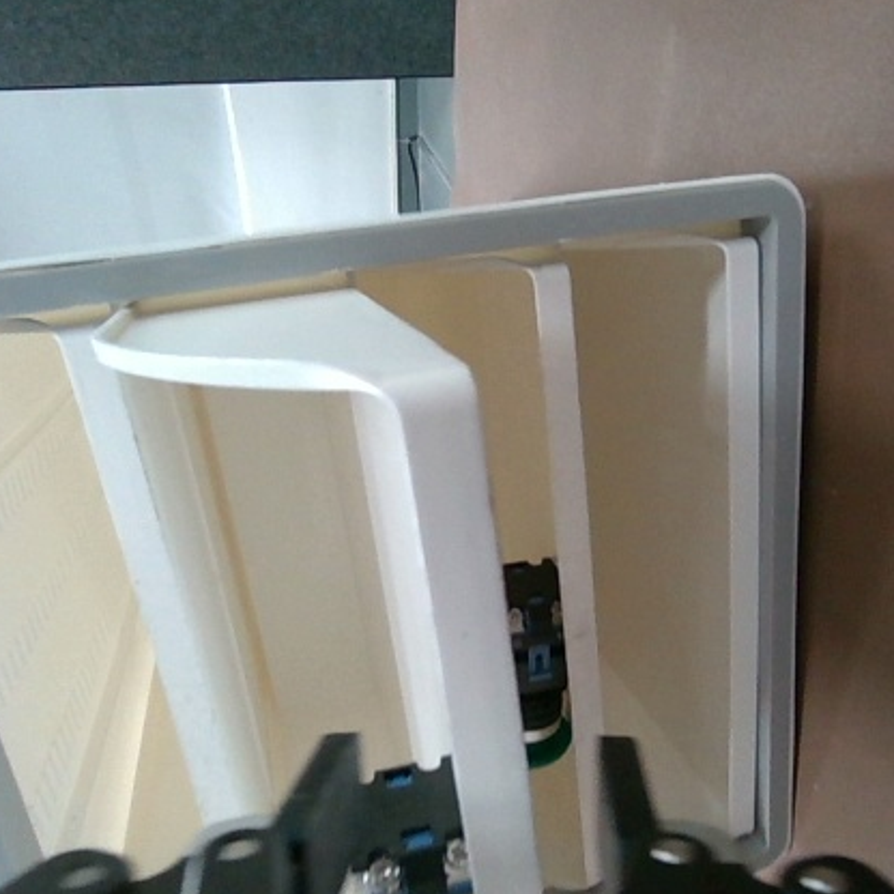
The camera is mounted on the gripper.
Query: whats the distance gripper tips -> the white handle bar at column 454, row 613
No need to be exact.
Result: 0.06 m.
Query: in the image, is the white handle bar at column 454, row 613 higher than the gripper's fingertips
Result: Yes.
